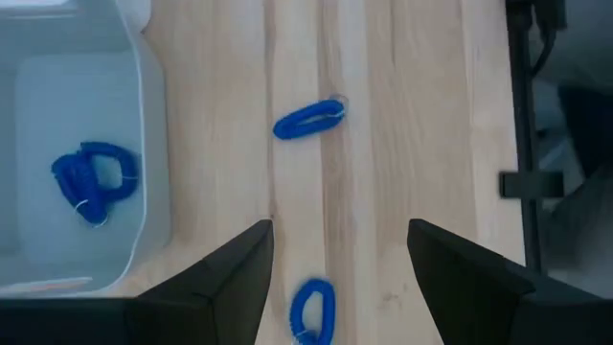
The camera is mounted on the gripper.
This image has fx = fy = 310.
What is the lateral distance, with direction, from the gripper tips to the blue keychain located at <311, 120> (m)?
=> left: 0.008 m
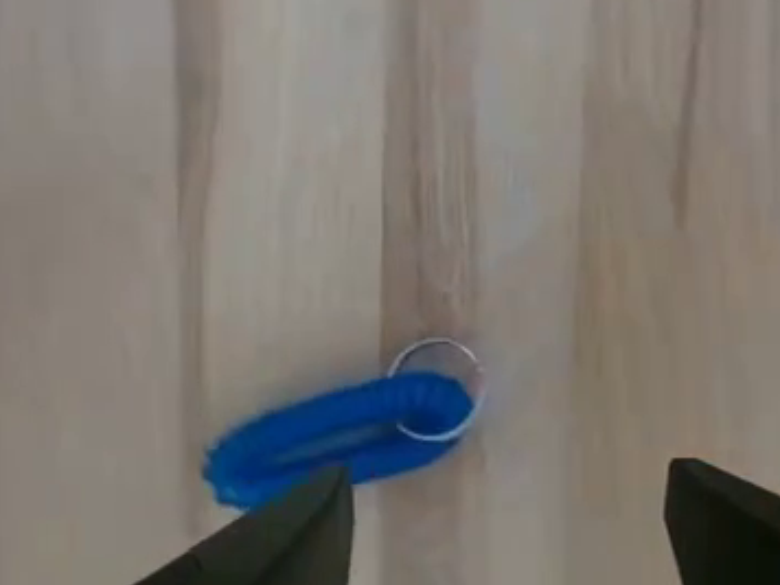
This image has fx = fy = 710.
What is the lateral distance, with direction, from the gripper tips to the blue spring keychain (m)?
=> left: 0.023 m
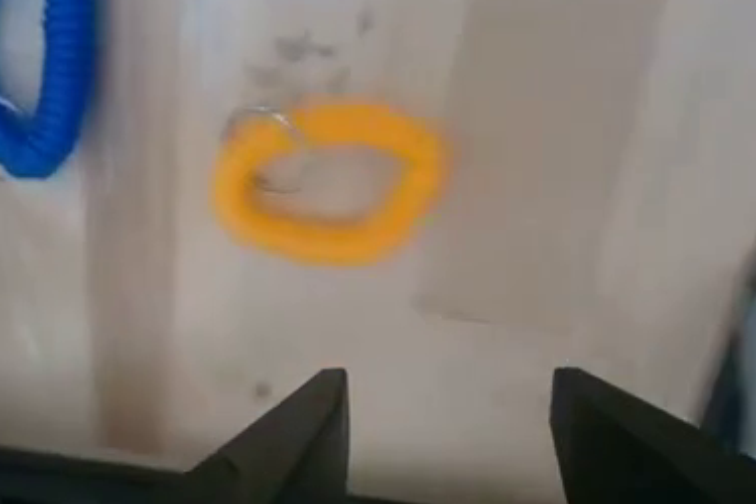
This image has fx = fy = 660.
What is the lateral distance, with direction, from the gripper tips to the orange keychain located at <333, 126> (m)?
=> left: 0.023 m
